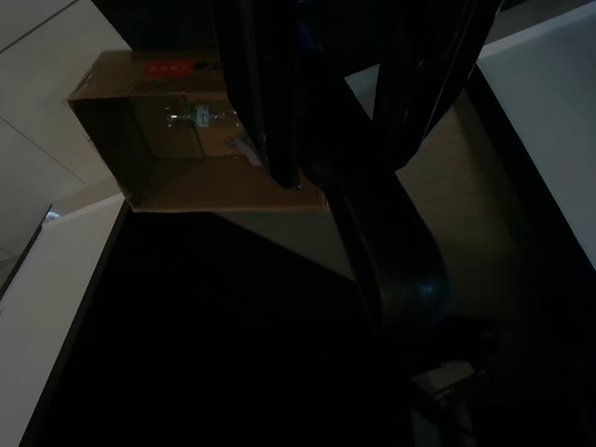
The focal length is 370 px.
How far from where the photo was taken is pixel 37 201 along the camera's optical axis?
98.0 centimetres

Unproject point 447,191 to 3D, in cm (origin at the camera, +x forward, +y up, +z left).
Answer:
(86.8, 8.9, -34.9)

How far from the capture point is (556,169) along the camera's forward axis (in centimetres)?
52.5

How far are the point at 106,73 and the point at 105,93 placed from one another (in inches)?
2.95

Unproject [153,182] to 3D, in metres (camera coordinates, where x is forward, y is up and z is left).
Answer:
(0.828, 0.106, 0.326)

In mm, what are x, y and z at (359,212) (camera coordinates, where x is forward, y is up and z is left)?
(75, 3, -12)

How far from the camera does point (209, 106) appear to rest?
0.731 meters

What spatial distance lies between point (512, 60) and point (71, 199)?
1084mm

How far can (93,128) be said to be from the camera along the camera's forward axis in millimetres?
656

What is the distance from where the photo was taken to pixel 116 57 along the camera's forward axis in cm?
66.5

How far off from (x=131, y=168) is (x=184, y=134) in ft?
0.430

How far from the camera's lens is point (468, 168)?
0.815 meters

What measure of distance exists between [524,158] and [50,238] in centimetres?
112.8

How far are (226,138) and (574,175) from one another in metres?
0.622

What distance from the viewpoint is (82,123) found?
631 millimetres

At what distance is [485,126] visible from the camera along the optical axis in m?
0.626

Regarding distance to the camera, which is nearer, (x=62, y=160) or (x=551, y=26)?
(x=551, y=26)

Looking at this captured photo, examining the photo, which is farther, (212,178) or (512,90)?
(212,178)

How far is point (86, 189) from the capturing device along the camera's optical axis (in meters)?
0.998

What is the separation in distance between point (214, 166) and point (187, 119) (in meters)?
0.119

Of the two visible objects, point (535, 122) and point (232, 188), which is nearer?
point (535, 122)
